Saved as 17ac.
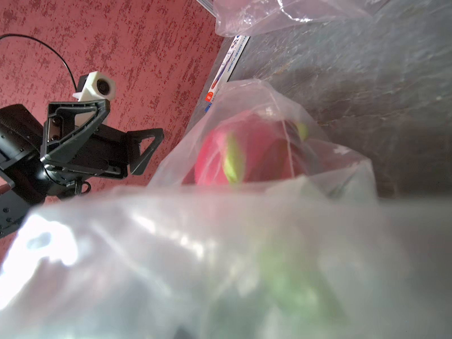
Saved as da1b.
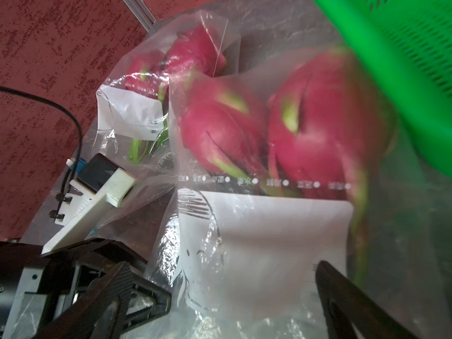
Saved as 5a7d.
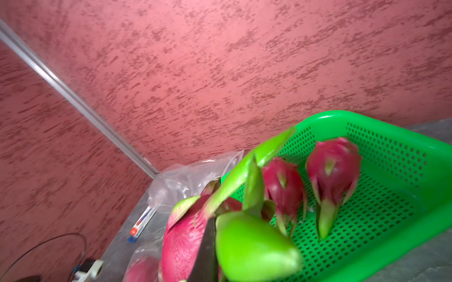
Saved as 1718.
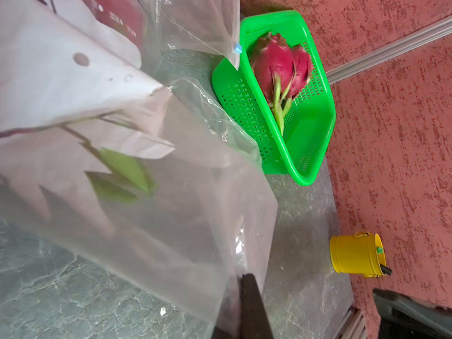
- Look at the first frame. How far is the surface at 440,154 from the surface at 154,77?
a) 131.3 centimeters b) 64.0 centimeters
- b)
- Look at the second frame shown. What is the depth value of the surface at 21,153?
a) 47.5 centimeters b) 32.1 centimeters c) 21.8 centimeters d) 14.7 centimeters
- a)
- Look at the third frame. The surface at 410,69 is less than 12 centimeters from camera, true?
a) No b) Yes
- a)
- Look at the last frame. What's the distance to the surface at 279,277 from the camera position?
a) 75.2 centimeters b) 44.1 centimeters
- b)
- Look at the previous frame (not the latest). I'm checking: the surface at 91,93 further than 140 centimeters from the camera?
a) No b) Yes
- a)
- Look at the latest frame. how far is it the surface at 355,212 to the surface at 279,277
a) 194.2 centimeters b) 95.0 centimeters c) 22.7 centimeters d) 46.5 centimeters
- d)
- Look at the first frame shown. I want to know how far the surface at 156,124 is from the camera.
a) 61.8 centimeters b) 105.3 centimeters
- a)
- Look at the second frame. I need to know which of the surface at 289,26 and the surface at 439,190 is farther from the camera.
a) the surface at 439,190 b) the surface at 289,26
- b)
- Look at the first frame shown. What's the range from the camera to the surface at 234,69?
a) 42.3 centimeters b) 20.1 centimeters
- a)
